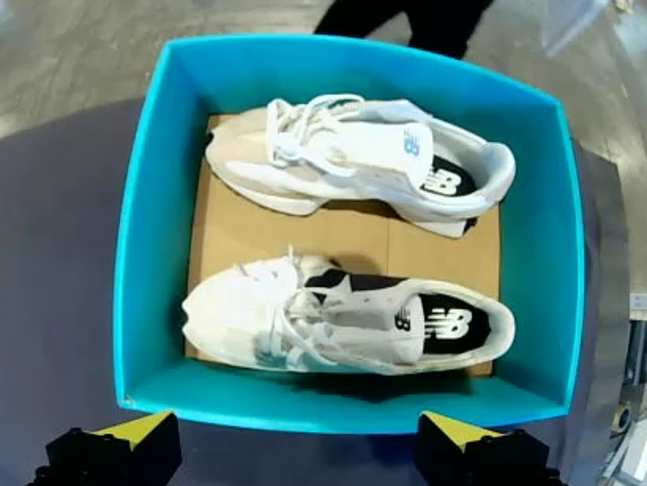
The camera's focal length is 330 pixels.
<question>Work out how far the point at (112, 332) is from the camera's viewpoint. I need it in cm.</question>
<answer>31.6 cm</answer>
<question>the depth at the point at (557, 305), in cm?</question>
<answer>24.7 cm</answer>
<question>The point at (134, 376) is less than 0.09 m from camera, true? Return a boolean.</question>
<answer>false</answer>
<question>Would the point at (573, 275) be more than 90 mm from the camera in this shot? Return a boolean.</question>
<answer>true</answer>
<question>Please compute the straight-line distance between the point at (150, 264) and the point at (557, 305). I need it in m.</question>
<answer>0.355 m</answer>
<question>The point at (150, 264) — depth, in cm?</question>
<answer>23.9 cm</answer>
